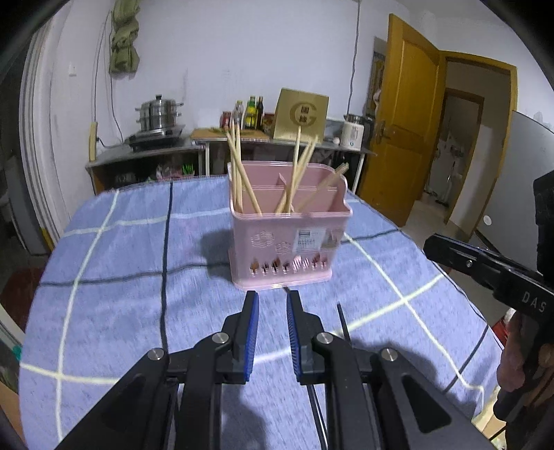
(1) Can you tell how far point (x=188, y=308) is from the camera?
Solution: roughly 234 millimetres
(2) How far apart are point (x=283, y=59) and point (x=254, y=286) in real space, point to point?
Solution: roughly 1649 millimetres
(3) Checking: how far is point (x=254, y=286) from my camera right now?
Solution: roughly 277 millimetres
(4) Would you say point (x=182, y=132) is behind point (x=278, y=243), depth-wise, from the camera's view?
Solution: yes
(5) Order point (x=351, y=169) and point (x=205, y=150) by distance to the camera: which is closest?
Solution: point (x=205, y=150)
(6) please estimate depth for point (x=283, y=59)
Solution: roughly 1137 millimetres
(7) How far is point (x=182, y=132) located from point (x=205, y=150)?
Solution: roughly 494 millimetres
